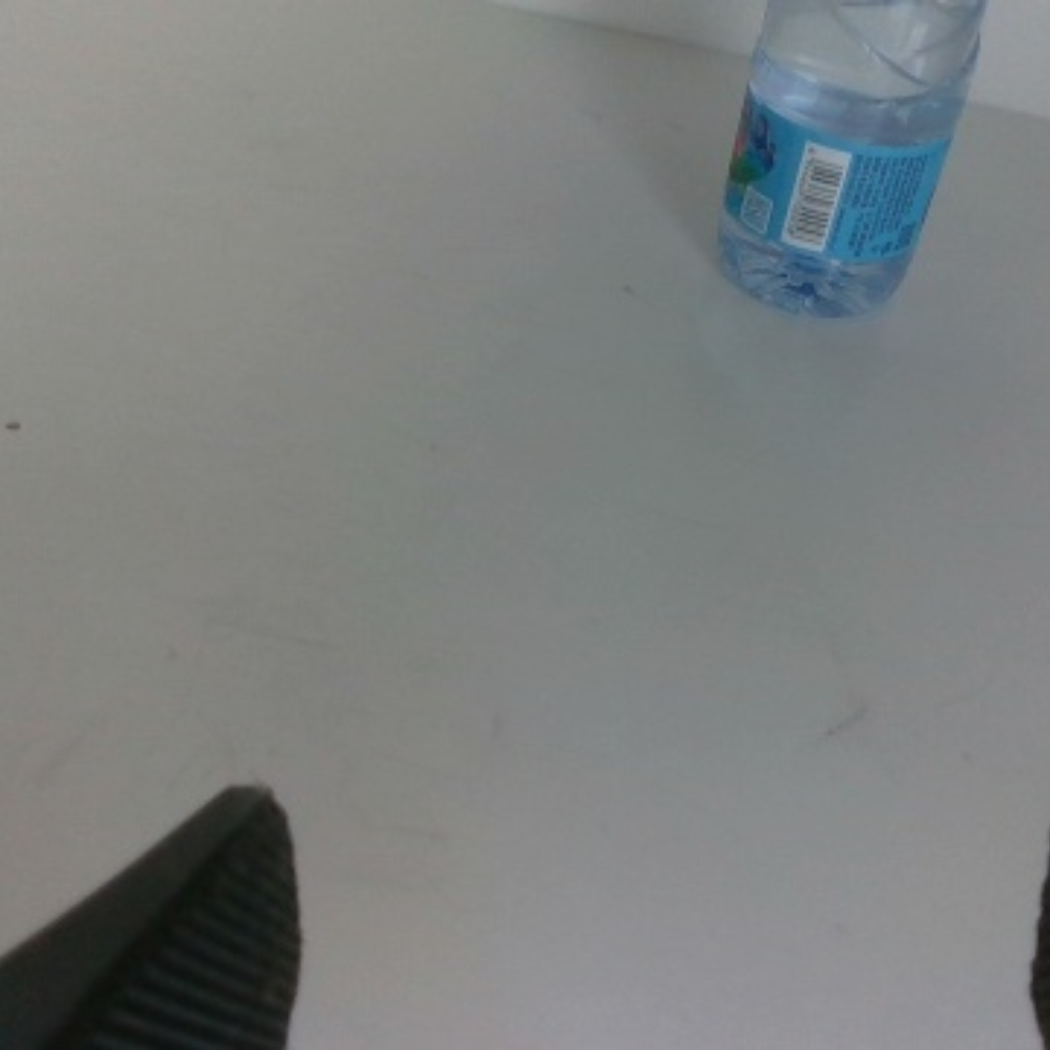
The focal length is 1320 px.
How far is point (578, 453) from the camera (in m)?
0.357
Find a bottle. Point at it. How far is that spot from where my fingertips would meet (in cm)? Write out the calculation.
Where the fingertips would meet: at (679, 874), depth ≈ 11.9 cm
Bottle: at (861, 62), depth ≈ 37.6 cm
Ahead = object depth - fingertip depth = 37.6 - 11.9 = 25.7 cm
Right of the fingertips ≈ 6.6 cm
Down from the fingertips ≈ -16.2 cm
Distance = √(ahead² + right² + down²) = √(25.7² + 6.6² + (-16.2)²) = 31.1 cm
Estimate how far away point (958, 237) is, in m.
0.489
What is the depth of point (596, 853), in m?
0.264
